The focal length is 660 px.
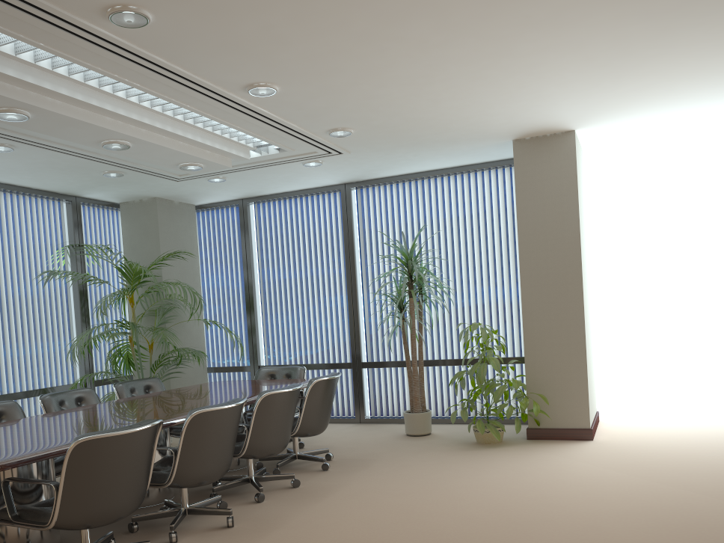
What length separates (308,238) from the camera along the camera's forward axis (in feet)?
28.8

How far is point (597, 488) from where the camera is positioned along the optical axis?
4.72 m

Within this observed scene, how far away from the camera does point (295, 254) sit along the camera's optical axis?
29.0ft

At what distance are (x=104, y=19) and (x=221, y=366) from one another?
6107mm

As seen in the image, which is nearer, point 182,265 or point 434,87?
point 434,87

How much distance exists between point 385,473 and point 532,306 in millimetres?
2325

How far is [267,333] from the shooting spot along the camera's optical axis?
8992 millimetres

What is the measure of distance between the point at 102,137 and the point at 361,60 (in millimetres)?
2109

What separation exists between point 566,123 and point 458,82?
1.79m

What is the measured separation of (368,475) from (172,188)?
174 inches

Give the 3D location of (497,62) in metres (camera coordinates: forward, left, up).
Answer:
(4.66, -0.92, 1.41)

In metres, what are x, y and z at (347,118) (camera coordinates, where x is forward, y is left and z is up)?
(5.71, 0.12, 1.28)

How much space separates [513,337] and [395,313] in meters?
1.59

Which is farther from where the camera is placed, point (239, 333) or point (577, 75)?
point (239, 333)

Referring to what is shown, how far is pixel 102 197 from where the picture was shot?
836 cm

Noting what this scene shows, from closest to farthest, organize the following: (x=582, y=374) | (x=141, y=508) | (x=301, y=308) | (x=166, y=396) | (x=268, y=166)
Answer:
(x=141, y=508)
(x=166, y=396)
(x=582, y=374)
(x=268, y=166)
(x=301, y=308)

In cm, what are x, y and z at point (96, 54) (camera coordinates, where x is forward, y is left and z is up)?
(411, 159, 129)

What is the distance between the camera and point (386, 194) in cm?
839

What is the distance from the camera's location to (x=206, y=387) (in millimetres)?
6636

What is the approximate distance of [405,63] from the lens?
456 centimetres

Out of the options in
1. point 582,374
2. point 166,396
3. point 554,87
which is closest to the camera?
point 554,87

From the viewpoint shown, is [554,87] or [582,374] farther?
[582,374]

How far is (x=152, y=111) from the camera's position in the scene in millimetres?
5199
